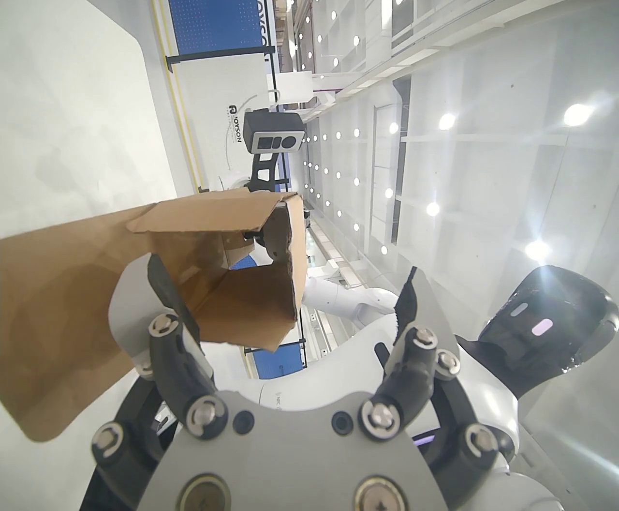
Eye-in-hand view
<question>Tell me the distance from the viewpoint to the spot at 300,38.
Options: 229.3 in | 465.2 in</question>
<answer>229.3 in</answer>
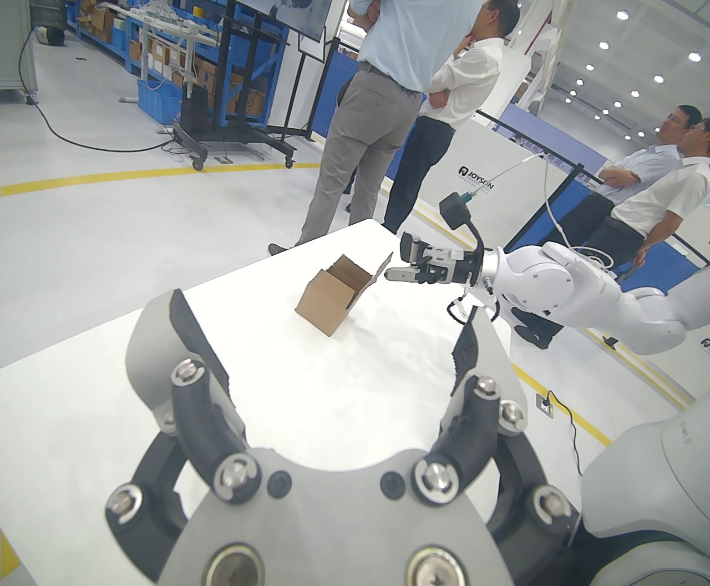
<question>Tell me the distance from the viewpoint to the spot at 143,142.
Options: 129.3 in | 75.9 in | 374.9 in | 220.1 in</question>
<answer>75.9 in</answer>
